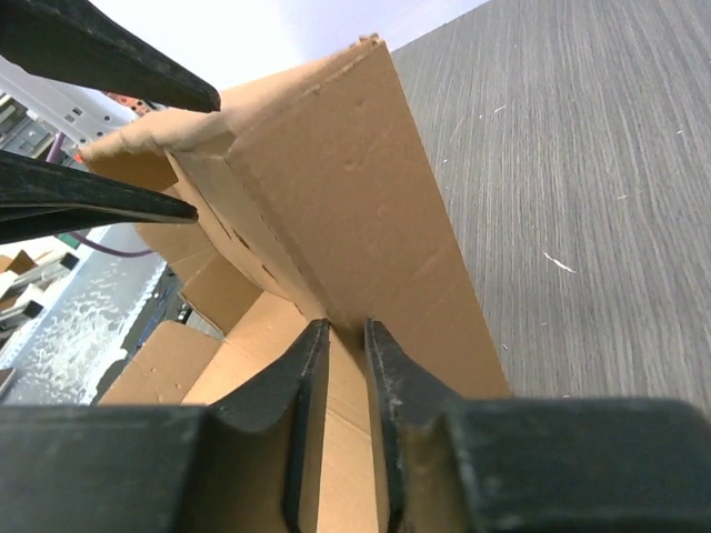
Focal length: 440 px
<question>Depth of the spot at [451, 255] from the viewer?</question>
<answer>16.9 centimetres</answer>
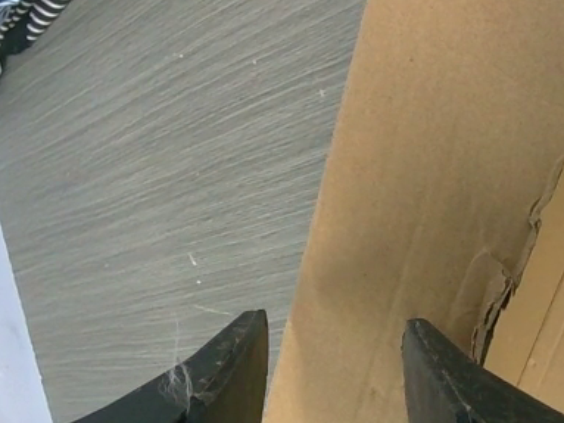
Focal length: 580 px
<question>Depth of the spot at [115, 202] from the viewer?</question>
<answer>48.0 centimetres</answer>
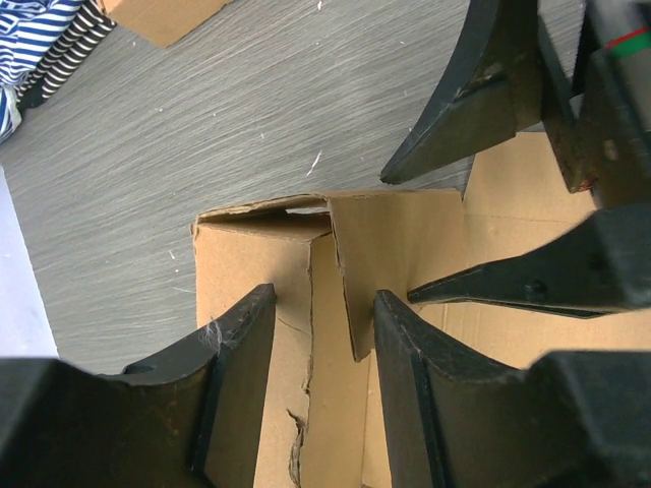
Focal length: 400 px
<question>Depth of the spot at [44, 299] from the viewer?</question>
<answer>51.4 centimetres</answer>
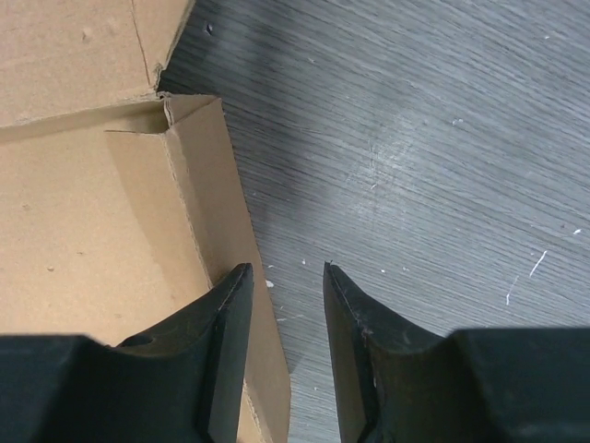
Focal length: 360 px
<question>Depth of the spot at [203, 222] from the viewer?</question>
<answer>13.1 centimetres</answer>
